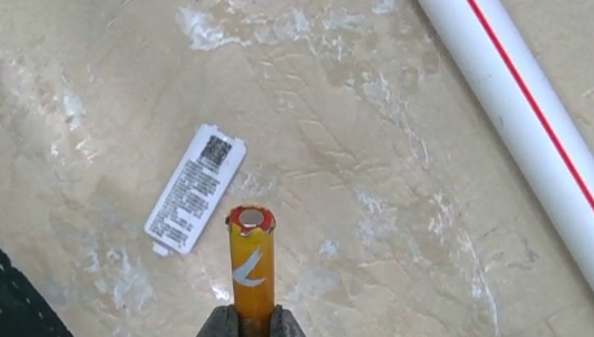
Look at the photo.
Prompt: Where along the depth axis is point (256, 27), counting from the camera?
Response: 24.9 cm.

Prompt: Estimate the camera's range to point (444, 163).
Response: 24.6 cm.

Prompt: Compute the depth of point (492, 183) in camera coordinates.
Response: 24.5 cm.

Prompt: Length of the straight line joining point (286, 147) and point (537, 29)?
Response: 11.4 cm.

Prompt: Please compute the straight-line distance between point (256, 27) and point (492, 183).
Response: 12.1 cm.

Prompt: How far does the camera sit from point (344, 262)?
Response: 25.0 cm.

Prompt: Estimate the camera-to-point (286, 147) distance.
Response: 25.0 cm.

